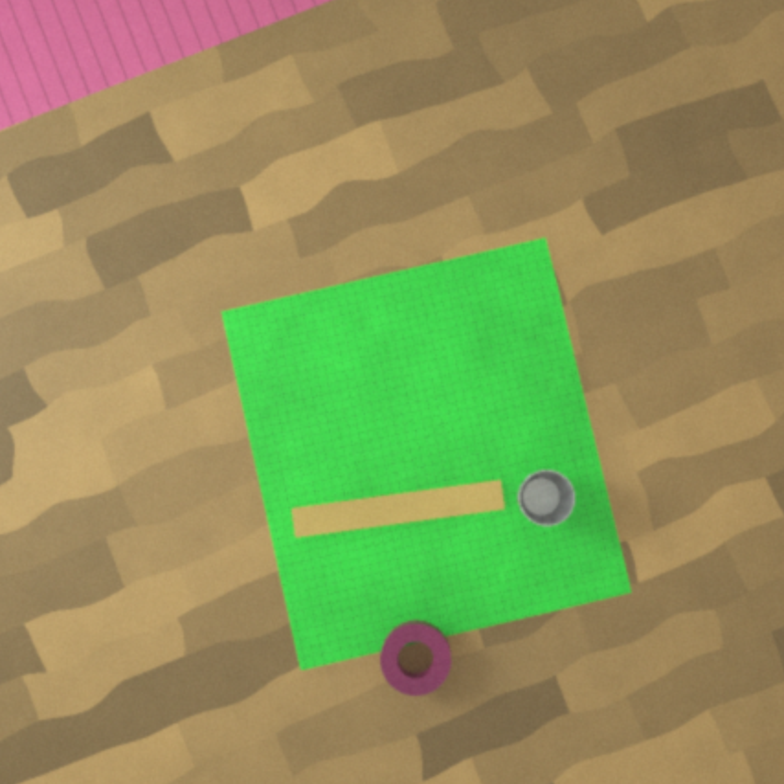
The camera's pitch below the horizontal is 84 degrees.
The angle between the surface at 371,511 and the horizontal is 0 degrees.
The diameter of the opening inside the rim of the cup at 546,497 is 0.05 m.
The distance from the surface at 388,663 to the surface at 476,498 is 0.16 m.
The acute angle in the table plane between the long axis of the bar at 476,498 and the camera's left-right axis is 7 degrees.
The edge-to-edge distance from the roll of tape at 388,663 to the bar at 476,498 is 0.09 m.
